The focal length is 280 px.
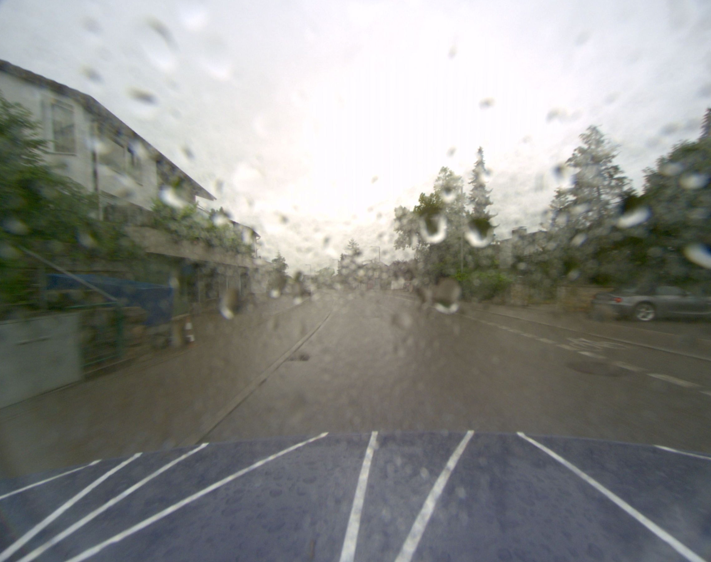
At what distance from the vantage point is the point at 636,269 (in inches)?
393

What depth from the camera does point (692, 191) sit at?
8.57m

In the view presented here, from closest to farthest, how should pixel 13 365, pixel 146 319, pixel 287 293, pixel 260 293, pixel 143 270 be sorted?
1. pixel 13 365
2. pixel 146 319
3. pixel 143 270
4. pixel 260 293
5. pixel 287 293

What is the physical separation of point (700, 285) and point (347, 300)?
22.5 metres

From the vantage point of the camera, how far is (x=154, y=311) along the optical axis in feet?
23.3

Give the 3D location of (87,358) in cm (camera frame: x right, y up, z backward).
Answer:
(-461, -135, -524)

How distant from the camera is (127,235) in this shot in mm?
10007

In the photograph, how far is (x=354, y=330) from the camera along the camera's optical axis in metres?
10.5

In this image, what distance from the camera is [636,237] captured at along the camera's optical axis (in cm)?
1049

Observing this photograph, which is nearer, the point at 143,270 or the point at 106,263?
the point at 106,263

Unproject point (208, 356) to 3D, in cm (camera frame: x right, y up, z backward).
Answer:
(-345, -180, -698)

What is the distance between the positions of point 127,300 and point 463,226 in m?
18.5

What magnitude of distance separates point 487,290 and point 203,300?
1836 centimetres

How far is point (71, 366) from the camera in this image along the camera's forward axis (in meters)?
4.53

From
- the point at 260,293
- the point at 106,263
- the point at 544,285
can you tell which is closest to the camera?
the point at 106,263

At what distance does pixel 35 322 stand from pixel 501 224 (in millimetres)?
30617

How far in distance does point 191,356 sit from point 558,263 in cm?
2155

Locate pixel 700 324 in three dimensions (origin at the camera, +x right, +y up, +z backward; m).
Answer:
(11.32, -1.41, -8.41)

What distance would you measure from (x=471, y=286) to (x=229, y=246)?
605 inches

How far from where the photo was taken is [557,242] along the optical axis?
770 inches

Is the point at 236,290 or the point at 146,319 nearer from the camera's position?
the point at 146,319

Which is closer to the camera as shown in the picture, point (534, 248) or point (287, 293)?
point (534, 248)

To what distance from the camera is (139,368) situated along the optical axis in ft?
19.0
